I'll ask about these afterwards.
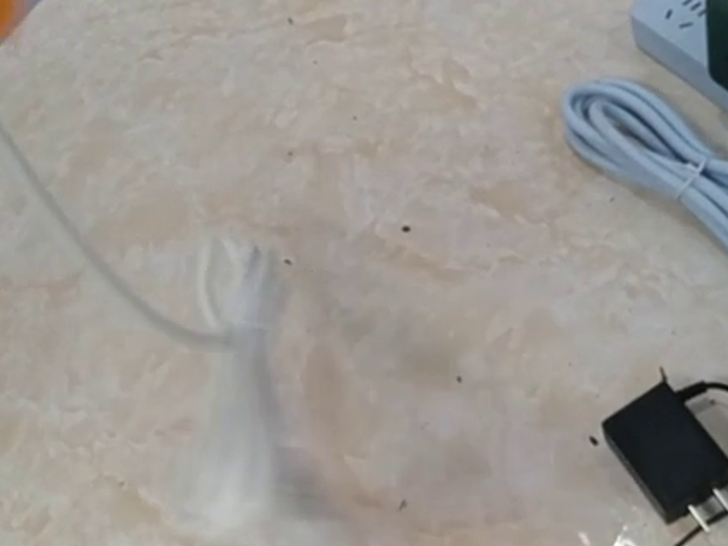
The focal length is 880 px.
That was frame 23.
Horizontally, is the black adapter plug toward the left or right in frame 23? Right
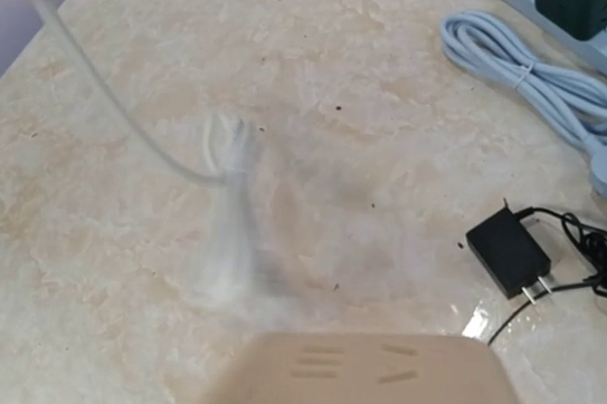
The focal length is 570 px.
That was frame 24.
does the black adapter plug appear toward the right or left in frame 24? Right
